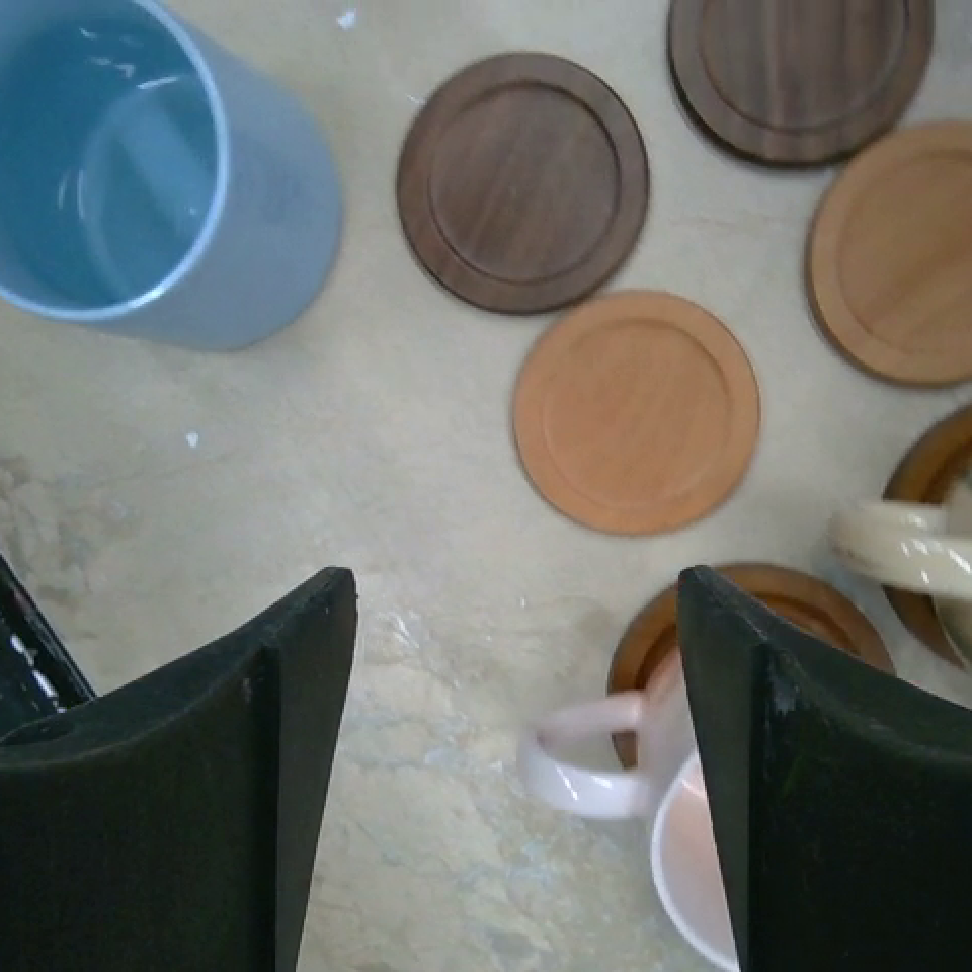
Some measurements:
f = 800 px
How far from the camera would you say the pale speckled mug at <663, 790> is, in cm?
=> approx. 21.9 centimetres
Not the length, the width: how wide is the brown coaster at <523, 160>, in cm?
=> approx. 8.8 centimetres
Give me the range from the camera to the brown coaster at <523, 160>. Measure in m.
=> approx. 0.281 metres
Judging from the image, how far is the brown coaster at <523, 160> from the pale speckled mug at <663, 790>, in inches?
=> approx. 8.4 inches
